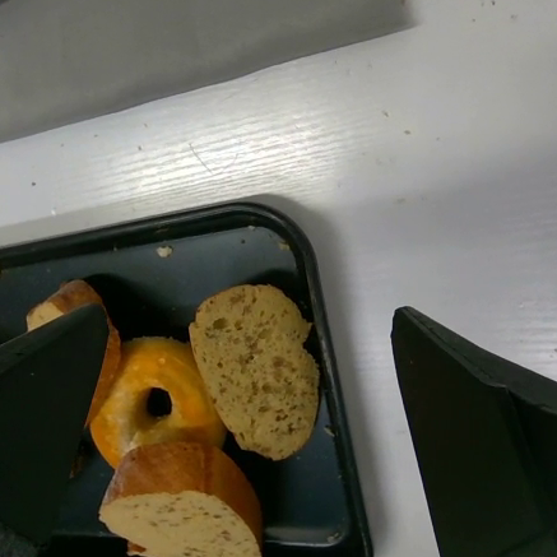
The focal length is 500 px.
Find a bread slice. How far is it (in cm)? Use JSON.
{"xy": [247, 332], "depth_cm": 25.6}
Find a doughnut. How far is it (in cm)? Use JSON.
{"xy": [159, 403], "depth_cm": 30.5}
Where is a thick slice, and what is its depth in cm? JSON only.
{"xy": [74, 293], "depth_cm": 28.6}
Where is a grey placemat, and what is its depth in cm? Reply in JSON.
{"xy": [80, 33], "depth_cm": 26.8}
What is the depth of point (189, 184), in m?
0.281
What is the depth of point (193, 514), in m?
0.262
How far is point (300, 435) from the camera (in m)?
0.281
